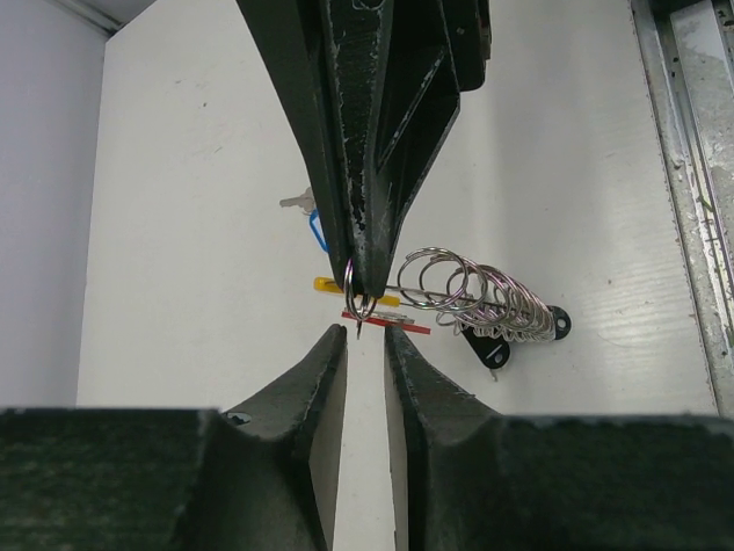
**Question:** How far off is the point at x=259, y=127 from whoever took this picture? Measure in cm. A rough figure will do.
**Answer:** 49

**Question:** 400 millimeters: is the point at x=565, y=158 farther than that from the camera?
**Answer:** no

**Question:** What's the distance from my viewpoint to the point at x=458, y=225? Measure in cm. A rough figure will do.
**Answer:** 35

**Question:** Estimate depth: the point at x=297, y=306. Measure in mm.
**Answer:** 419

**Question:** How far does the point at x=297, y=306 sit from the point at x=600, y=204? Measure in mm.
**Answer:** 260

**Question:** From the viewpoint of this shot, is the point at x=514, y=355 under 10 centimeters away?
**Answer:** no

